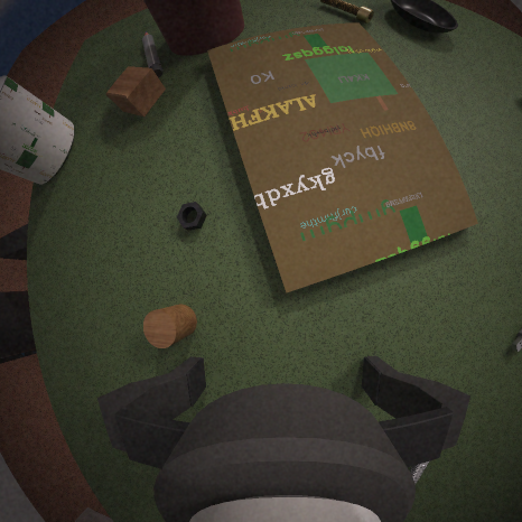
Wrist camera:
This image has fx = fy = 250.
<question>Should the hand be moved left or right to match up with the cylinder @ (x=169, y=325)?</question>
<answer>Left.</answer>
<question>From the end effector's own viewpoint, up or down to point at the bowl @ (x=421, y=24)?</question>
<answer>Up.</answer>
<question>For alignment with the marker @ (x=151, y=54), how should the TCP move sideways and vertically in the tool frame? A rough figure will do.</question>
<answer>13 cm to the left and 27 cm up.</answer>
